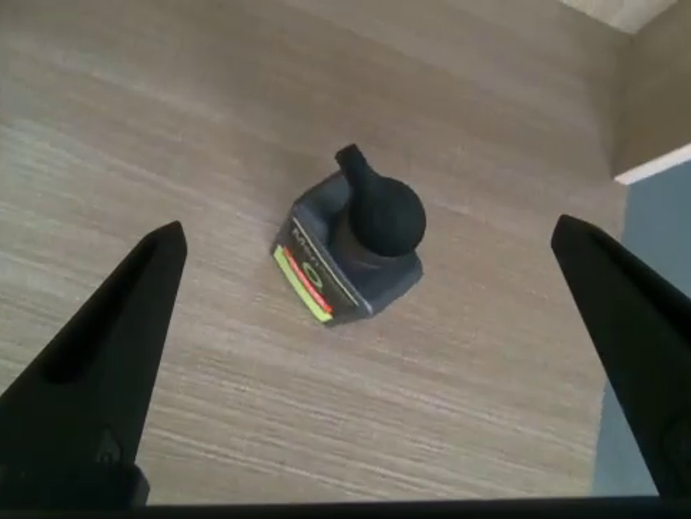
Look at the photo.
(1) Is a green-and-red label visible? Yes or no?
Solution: yes
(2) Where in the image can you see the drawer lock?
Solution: I can't see the drawer lock here.
